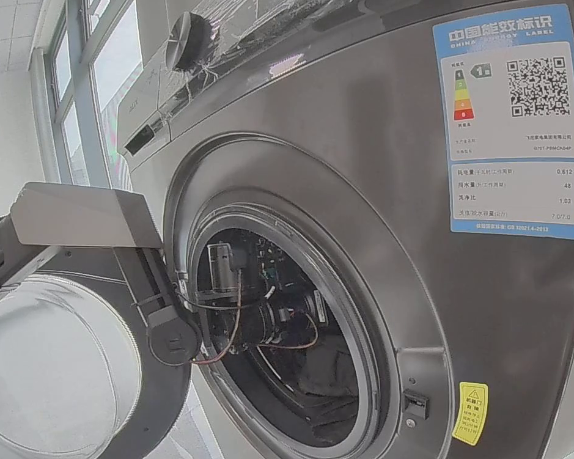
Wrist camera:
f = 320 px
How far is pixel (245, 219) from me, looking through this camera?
12.2 inches

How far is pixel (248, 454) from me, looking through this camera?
19.2 inches

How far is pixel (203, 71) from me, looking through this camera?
11.2 inches

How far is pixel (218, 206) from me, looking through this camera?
13.7 inches

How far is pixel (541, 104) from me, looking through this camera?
4.6 inches

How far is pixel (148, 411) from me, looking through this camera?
17.1 inches

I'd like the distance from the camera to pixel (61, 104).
120.8 inches

